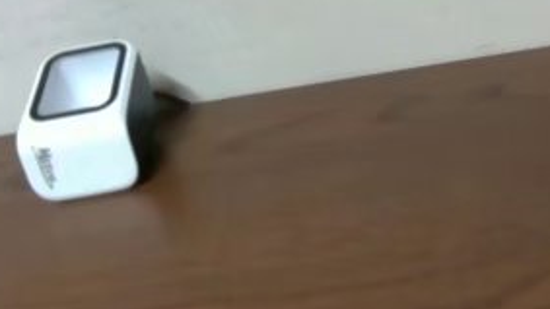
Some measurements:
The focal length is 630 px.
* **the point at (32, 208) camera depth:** 20.9in
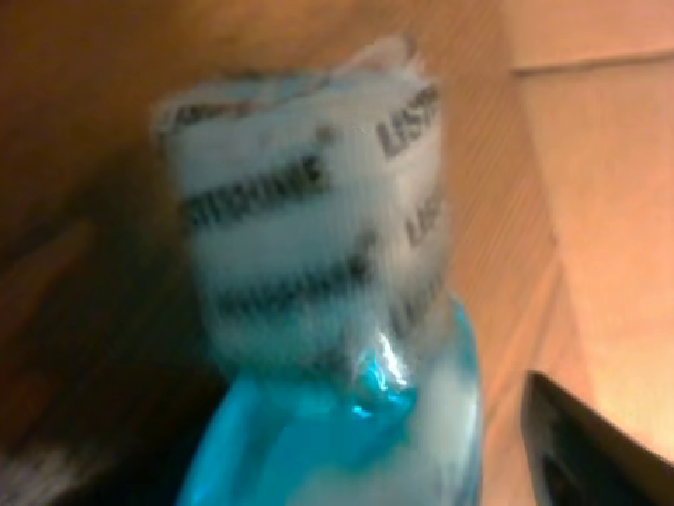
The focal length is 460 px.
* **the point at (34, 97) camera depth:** 2.8in
